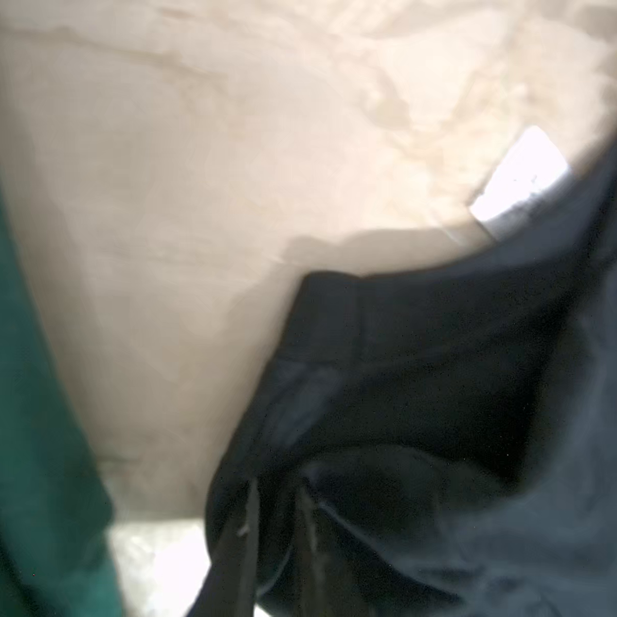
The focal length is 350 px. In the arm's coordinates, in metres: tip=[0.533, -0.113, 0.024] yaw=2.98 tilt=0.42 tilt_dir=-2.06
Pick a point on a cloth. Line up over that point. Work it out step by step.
Cloth: pixel (522, 414)
Going straight down, the gripper lands at: (275, 498)
Gap right in the picture: about 0.072 m
Gap up in the picture: about 0.019 m
Picture right, in the arm's axes = (cos(yaw), sin(yaw)) = (cos(2.98), sin(2.98)) = (-0.987, 0.161)
Picture up, in the arm's axes = (-sin(yaw), cos(yaw)) = (-0.161, -0.987)
Move = gap right * picture right + gap up * picture up = 0.072 * (-0.987, 0.161) + 0.019 * (-0.161, -0.987) = (-0.074, -0.007) m
Target = tip + move = (0.533, -0.113) + (-0.074, -0.007) = (0.459, -0.120) m
Length of the move = sqrt((-0.074)^2 + (-0.007)^2) = 0.074 m
Lined up to begin with (within 0.02 m)? 0.074 >= 0.02, so no
